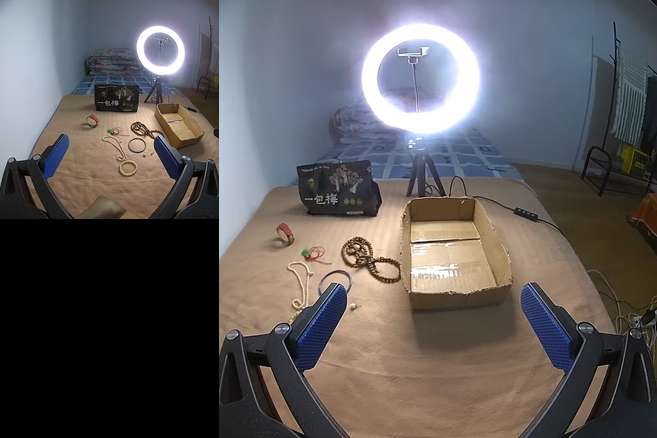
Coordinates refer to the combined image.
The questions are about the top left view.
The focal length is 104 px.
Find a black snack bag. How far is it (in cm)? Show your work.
Position in the image: (116, 98)
Edge pixels: (94, 97), (138, 98)
Span in the image = √((138 - 94)² + (98 - 97)²) = 44 px
Real span ≈ 23.6 cm
Depth = focal length · real span / span in the image = 104 · 23.6 / 44 = 55.8 cm
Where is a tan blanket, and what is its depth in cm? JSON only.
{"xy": [93, 168], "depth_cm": 29.6}
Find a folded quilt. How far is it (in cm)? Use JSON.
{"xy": [115, 61], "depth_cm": 117.5}
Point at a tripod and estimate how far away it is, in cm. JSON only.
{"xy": [160, 50], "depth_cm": 42.0}
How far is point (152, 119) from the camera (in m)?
0.503
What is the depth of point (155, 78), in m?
0.524
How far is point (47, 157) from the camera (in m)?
0.066
